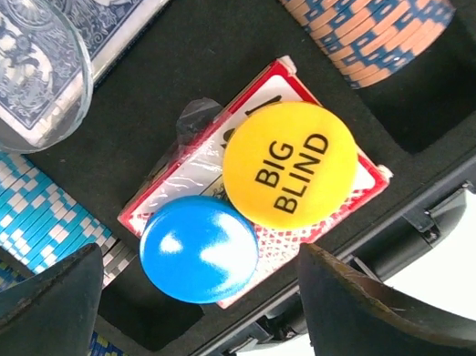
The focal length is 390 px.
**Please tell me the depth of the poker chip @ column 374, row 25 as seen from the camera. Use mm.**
124

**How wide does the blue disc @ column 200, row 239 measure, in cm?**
4.8

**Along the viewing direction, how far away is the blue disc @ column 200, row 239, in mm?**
159

